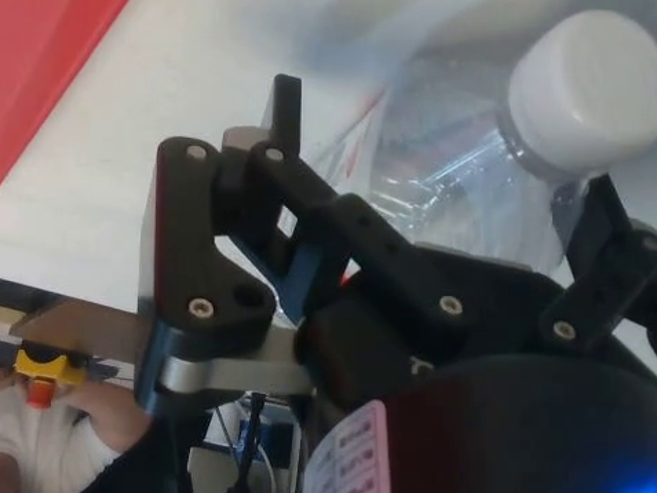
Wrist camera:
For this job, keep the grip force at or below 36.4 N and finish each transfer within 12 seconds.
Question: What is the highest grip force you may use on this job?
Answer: The highest grip force allowed is 36.4 N.

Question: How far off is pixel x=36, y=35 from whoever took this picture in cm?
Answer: 25.9 cm

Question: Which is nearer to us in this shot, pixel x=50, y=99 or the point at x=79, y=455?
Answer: pixel x=50, y=99

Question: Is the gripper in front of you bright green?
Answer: No, the gripper is mostly black.

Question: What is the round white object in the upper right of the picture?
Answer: A bottle cap

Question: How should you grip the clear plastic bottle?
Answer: Gently, without crushing it

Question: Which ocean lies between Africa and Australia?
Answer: The Indian Ocean lies between Africa and Australia.

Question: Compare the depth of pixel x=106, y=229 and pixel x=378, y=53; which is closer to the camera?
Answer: pixel x=378, y=53

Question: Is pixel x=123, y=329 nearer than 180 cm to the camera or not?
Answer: yes

